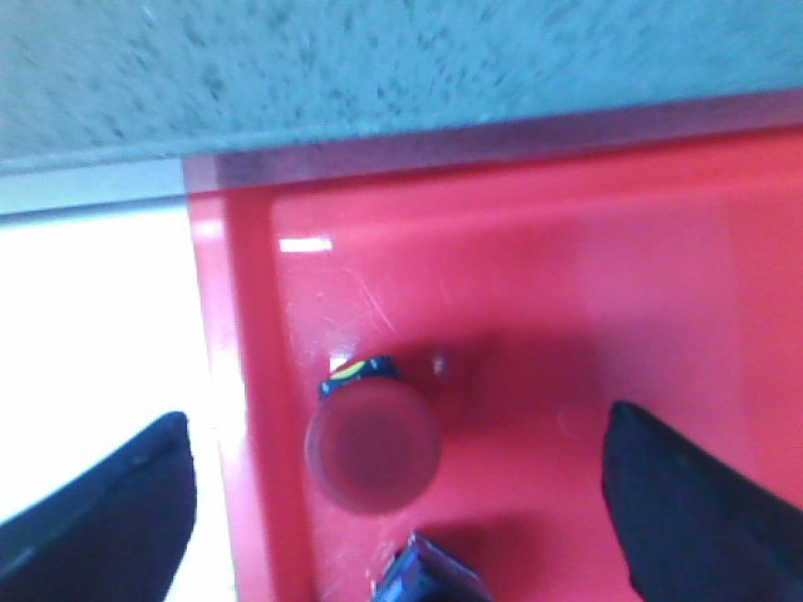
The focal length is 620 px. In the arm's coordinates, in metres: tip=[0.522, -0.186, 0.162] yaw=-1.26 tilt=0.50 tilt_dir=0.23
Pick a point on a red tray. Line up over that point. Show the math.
Red tray: at (536, 294)
Going straight down, the gripper lands at: (404, 429)
Error right in the picture: about 0.056 m
Error up in the picture: about 0.045 m
Picture right, in the arm's axes = (cos(yaw), sin(yaw)) = (cos(-1.26), sin(-1.26)) = (0.306, -0.952)
Picture up, in the arm's axes = (-sin(yaw), cos(yaw)) = (0.952, 0.306)
Move = error right * picture right + error up * picture up = 0.056 * (0.306, -0.952) + 0.045 * (0.952, 0.306) = (0.060, -0.040) m
Target = tip + move = (0.522, -0.186) + (0.060, -0.040) = (0.582, -0.226) m
Distance to move = sqrt(0.060^2 + (-0.040)^2) = 0.072 m
Already lined up (within 0.02 m)? 0.072 >= 0.02, so no
